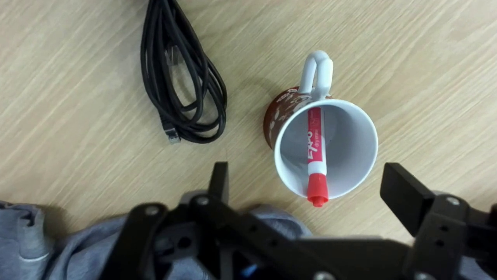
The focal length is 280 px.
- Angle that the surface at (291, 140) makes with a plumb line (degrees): 85
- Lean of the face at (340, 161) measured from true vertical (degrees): 3
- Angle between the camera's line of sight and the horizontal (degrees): 71
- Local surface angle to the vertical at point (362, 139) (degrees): 5
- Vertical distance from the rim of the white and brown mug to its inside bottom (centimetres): 8.7
